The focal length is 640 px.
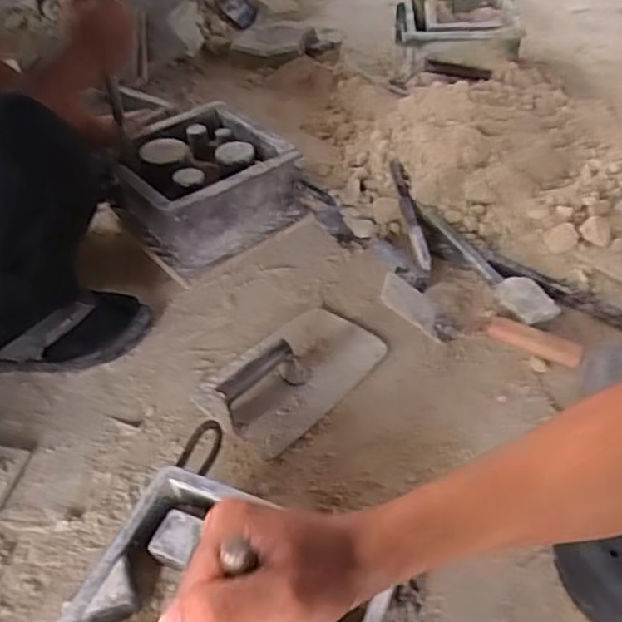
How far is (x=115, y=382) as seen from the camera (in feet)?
2.71

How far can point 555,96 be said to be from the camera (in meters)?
1.28

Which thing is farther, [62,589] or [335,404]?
[335,404]

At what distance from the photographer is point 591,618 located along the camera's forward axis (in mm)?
586

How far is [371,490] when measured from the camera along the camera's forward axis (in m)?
0.69

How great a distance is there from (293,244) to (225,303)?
0.16 metres

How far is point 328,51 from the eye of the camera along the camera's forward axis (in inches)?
58.27

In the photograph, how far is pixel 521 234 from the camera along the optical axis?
1.01 m

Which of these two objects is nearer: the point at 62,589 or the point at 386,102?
the point at 62,589

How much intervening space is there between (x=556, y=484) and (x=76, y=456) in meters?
0.57

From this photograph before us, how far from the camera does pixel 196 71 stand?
1.45m

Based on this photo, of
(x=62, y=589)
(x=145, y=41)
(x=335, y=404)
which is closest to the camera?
(x=62, y=589)

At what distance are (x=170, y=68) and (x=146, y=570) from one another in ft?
3.92

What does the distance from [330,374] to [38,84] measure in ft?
1.80

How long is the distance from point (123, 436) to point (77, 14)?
0.52 m

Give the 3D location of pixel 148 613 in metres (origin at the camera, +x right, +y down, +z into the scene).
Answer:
(-0.130, 0.243, 0.518)

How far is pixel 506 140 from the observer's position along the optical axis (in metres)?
1.10

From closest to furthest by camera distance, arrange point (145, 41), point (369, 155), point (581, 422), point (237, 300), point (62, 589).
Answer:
point (581, 422), point (62, 589), point (237, 300), point (369, 155), point (145, 41)

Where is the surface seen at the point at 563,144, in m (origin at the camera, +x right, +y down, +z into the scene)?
(0.456, -0.301, 1.164)

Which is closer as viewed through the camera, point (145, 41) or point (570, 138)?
point (570, 138)

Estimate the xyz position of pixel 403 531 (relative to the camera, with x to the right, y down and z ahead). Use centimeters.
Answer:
(4.8, 11.4, 33.4)

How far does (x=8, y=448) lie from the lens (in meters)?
0.75

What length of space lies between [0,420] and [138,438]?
0.600ft
